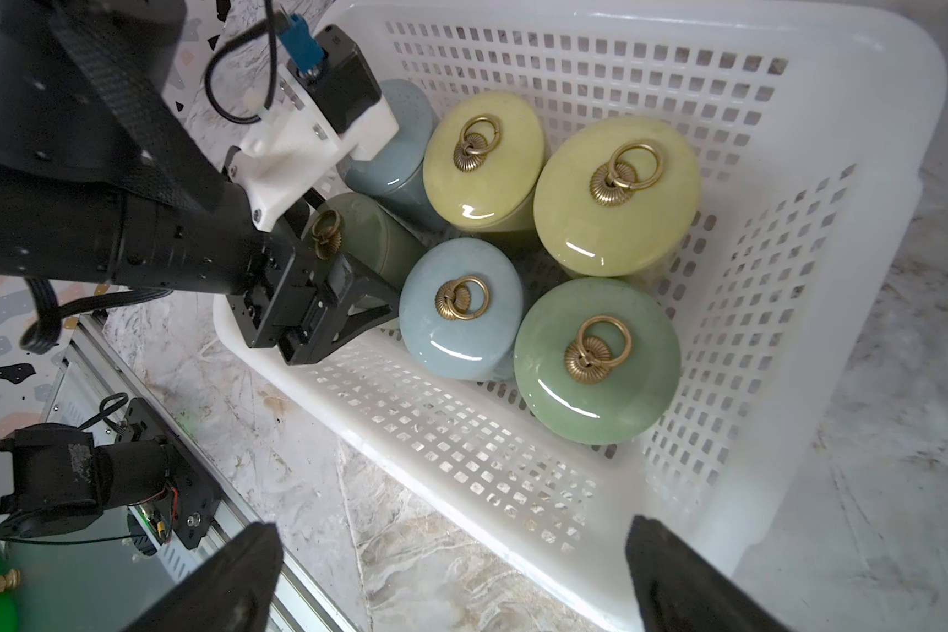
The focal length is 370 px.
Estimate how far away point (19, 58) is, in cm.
10.1
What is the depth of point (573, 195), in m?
0.194
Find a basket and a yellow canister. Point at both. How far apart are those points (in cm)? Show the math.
Basket: at (799, 92), depth: about 17.5 cm
Yellow canister: at (619, 186), depth: about 18.0 cm
Difference across the image: about 9.2 cm
Depth difference = 18.0 - 17.5 = 0.5 cm
Total distance = sqrt(difference across the image^2 + depth difference^2) = sqrt(9.2^2 + 0.5^2) = 9.2 cm
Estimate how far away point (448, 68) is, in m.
0.287
